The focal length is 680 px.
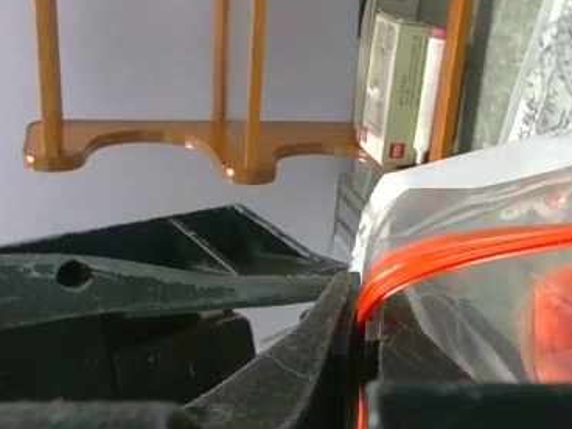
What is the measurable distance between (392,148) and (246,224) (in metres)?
0.308

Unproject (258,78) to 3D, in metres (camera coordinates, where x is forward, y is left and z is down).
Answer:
(0.484, 0.017, -0.096)

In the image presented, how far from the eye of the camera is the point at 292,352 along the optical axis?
99mm

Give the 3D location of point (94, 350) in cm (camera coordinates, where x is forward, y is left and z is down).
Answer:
(22.1, 5.8, 4.2)

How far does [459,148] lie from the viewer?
1.688 feet

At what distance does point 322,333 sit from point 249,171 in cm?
40.8

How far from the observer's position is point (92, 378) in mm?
223

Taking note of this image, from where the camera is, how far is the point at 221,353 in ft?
0.811

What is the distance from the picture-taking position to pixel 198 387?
9.52 inches

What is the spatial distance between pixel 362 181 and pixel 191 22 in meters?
0.229

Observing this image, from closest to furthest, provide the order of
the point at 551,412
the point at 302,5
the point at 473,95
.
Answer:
the point at 551,412 < the point at 473,95 < the point at 302,5

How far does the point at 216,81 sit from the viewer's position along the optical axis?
2.012 feet

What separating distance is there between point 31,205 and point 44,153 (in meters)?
0.185

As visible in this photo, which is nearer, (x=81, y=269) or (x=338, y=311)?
(x=338, y=311)

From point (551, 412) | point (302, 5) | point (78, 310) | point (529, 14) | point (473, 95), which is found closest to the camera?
point (551, 412)

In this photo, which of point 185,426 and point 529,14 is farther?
point 529,14

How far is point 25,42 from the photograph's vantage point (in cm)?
62.9

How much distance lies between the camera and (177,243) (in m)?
0.234

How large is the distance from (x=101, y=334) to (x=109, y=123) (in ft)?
1.267

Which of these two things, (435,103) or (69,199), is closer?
(435,103)

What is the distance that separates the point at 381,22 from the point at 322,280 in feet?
1.234

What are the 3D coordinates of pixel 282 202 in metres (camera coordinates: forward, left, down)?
(0.769, 0.002, -0.013)

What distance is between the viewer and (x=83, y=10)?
628 mm
